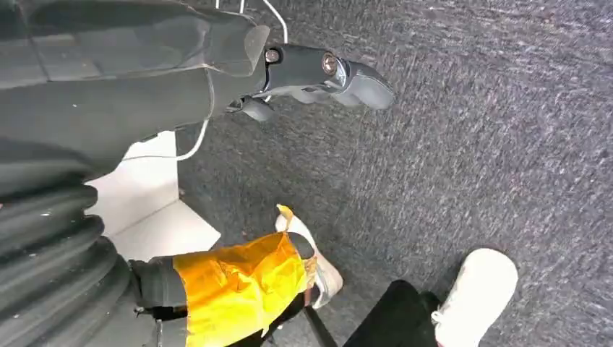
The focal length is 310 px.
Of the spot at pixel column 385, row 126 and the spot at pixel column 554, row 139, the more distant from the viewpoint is the spot at pixel column 385, row 126.
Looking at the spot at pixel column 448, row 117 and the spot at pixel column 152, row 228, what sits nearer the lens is the spot at pixel column 448, row 117.
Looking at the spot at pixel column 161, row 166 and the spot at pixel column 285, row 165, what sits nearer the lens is the spot at pixel column 285, row 165.
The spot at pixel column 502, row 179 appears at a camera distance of 21.6 inches.
